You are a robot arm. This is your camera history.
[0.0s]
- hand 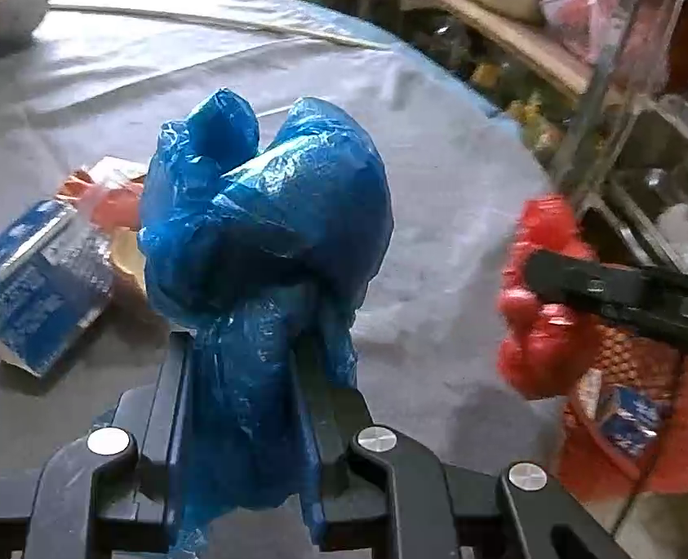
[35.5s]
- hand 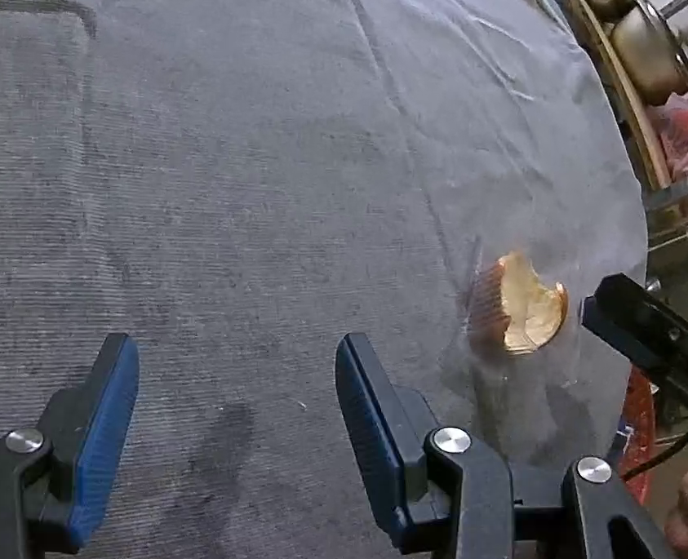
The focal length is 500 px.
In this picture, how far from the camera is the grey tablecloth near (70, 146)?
5.4 inches.
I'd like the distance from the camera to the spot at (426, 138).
10.1 inches.
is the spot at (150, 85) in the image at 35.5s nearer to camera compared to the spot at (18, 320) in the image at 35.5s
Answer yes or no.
No.
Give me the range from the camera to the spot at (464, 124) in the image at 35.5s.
11.3 inches.
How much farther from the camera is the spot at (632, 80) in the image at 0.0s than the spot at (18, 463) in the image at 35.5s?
21.2 inches.
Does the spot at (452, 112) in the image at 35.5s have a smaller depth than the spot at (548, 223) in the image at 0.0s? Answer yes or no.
No.
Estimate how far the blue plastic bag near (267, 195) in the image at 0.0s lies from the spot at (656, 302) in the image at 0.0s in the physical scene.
4.9 inches.
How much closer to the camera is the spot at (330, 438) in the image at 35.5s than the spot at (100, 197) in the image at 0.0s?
4.0 inches.
